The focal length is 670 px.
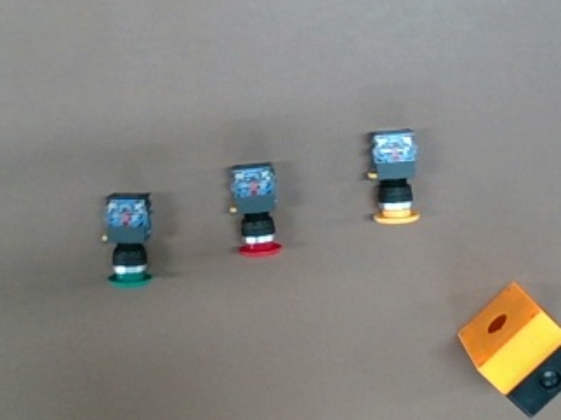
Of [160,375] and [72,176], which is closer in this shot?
[72,176]

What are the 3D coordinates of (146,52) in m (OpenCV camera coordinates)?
(-0.111, -0.131, 0.562)

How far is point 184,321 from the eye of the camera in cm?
61.7

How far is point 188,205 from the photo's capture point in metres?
0.59

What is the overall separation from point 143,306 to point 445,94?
32.6 centimetres

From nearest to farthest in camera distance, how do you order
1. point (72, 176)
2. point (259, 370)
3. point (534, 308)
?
point (534, 308) < point (72, 176) < point (259, 370)

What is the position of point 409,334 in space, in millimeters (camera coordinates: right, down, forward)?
(118, 114, 615)

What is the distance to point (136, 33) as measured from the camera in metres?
0.56

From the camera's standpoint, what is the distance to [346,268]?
0.60 metres

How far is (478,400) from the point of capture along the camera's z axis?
0.63 metres

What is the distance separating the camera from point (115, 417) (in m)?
0.64

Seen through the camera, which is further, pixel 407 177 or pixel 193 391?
pixel 193 391

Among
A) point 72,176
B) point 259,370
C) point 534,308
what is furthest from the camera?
point 259,370

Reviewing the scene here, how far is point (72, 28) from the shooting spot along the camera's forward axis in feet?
1.83

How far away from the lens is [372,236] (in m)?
0.59

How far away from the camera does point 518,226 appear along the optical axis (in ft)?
1.93

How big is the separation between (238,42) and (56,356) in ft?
1.08

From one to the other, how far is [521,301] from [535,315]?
0.03 meters

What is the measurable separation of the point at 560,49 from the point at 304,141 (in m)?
0.23

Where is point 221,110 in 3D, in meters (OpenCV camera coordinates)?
(-0.050, -0.085, 0.571)

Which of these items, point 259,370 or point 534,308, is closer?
point 534,308

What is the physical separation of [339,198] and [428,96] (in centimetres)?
11.6

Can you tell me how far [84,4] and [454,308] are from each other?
16.31 inches
